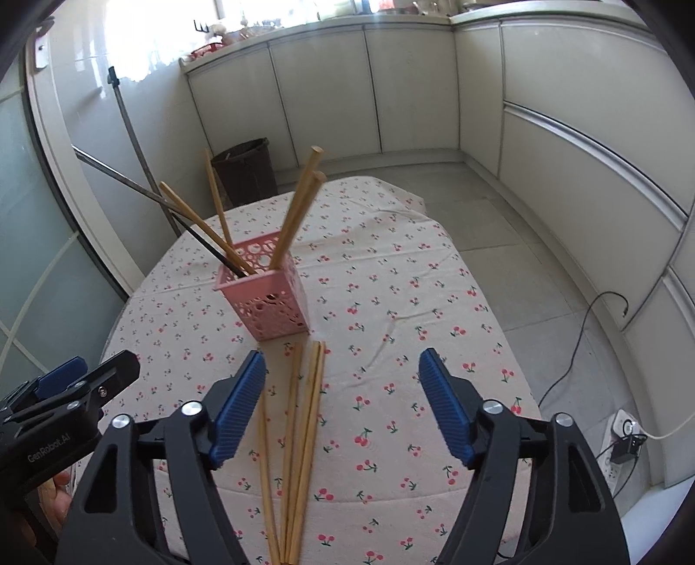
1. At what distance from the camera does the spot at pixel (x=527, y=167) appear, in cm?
65 cm
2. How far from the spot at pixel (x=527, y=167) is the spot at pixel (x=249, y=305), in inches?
35 in
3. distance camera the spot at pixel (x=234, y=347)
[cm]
31 cm
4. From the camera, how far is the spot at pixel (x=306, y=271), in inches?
15 in
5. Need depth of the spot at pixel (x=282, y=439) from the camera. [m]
0.23 m
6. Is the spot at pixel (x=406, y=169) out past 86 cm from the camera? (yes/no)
yes
